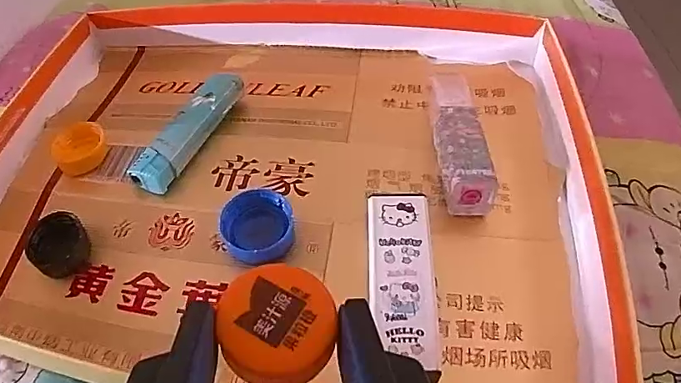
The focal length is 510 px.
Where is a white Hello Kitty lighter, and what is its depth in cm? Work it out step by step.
Pixel: (403, 280)
Opposite edges: (368, 287), (436, 282)
Span in the image = sqrt((436 - 368)^2 + (287 - 282)^2) = 68 px
Actual span: about 2.5 cm
Depth = focal length * actual span / span in the image = 510 * 2.5 / 68 = 18.8 cm
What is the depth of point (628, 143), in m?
0.233
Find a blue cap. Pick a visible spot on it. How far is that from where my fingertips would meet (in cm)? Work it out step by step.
Where the fingertips would meet: at (284, 323), depth: about 12.9 cm
Blue cap: at (257, 226), depth: about 21.5 cm
Forward = object depth - fingertip depth = 21.5 - 12.9 = 8.6 cm
Right of the fingertips: about -1.1 cm
Down from the fingertips: about -1.8 cm
Total distance = sqrt(forward^2 + right^2 + down^2) = sqrt(8.6^2 + (-1.1)^2 + (-1.8)^2) = 8.9 cm
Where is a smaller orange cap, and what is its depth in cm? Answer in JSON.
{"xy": [79, 146], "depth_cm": 26.4}
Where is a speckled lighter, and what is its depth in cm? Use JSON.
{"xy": [463, 142], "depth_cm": 21.5}
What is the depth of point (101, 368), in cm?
15.1
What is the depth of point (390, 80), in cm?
28.4
